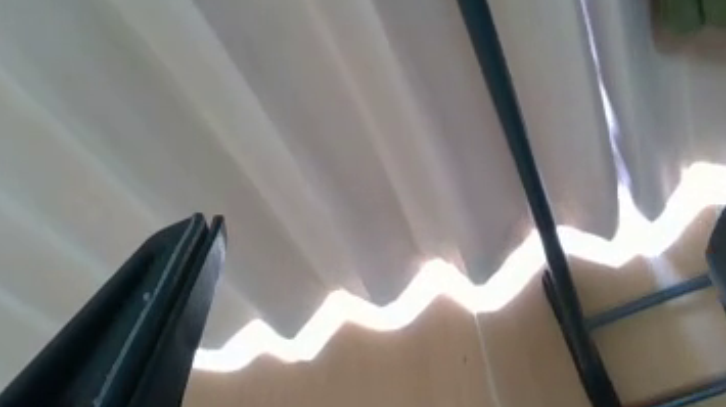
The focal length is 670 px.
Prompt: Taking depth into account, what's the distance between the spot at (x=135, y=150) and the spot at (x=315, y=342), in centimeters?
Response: 48.6cm

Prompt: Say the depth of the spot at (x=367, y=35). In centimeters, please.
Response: 79.8cm

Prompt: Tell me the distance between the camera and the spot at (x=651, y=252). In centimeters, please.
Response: 102.8cm

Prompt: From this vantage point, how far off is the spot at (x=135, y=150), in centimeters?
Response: 91.6cm

